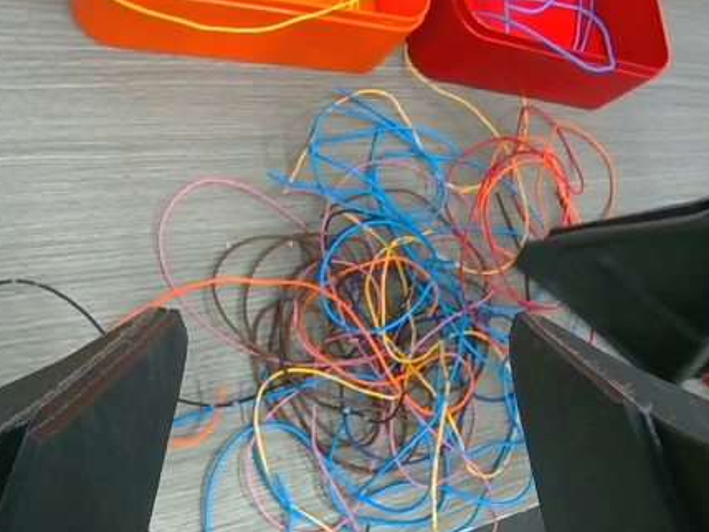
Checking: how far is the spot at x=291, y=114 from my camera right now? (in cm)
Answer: about 36.9 centimeters
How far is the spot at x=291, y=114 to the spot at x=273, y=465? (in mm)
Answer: about 190 millimeters
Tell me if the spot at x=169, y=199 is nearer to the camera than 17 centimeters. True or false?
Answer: false
